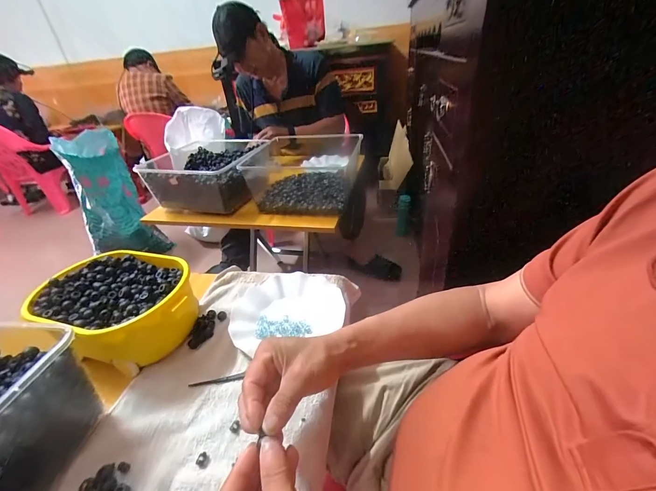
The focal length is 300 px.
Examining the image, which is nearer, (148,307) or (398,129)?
(148,307)

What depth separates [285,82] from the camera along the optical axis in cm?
121.6

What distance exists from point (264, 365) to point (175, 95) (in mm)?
2034

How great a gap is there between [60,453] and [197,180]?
61.2 centimetres

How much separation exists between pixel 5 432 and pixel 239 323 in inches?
10.36

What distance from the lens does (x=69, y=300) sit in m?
0.435

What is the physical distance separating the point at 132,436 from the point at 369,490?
28.7cm

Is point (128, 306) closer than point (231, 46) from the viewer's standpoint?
Yes

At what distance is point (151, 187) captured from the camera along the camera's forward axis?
0.865m

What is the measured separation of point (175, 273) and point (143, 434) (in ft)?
0.720

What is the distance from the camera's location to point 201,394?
39.8cm

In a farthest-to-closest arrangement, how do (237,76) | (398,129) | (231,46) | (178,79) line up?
(178,79), (398,129), (237,76), (231,46)

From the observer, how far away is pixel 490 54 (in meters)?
0.465

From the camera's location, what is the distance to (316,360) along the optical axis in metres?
0.308

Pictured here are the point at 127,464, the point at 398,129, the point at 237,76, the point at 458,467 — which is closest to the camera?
the point at 458,467

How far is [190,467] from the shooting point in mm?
330

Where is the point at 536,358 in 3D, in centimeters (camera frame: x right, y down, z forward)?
(16.5, 9.0, 23.6)

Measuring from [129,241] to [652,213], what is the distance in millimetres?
1715

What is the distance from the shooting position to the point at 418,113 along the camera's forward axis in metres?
1.315

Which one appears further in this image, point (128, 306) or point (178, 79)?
point (178, 79)

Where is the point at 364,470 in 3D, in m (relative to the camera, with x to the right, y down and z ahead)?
(0.044, 0.275, 0.364)

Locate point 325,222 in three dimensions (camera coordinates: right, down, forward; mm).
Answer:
(-6, -62, 804)

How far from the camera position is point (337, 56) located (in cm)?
142.3
